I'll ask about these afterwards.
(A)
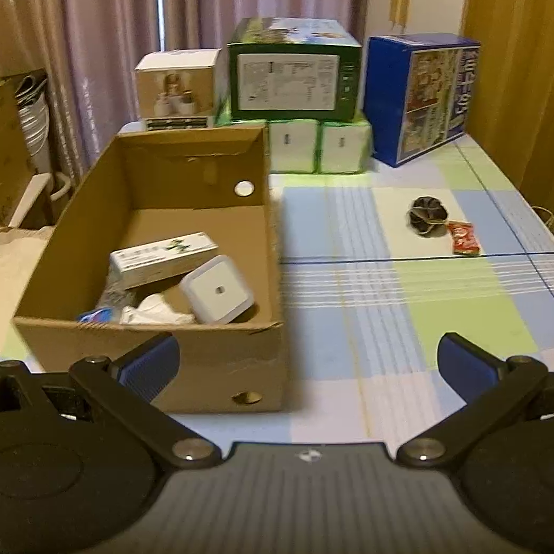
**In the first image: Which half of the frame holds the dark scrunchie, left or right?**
right

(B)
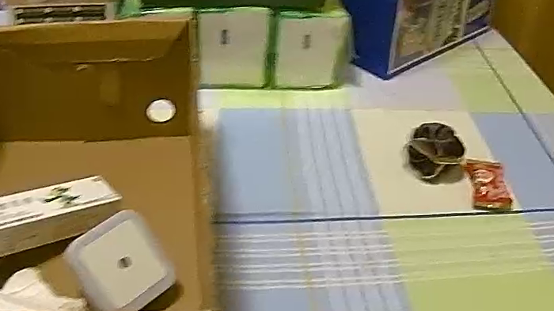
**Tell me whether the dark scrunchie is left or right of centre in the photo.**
right

